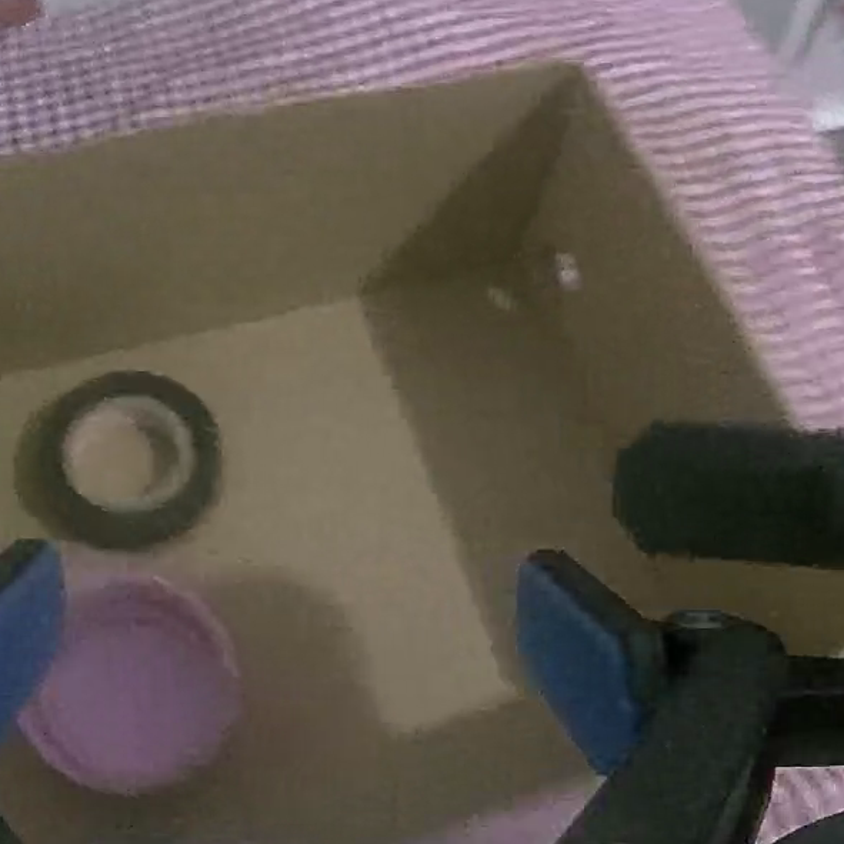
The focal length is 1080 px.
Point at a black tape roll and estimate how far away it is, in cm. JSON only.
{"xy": [39, 447], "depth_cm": 36.4}
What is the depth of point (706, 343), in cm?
30.1
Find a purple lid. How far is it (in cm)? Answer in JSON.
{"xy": [132, 690], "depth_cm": 32.9}
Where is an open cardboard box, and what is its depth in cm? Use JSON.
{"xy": [74, 262], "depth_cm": 35.7}
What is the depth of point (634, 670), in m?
0.096
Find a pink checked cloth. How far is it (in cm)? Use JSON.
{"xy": [431, 19], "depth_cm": 50.1}
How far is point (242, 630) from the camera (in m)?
0.345
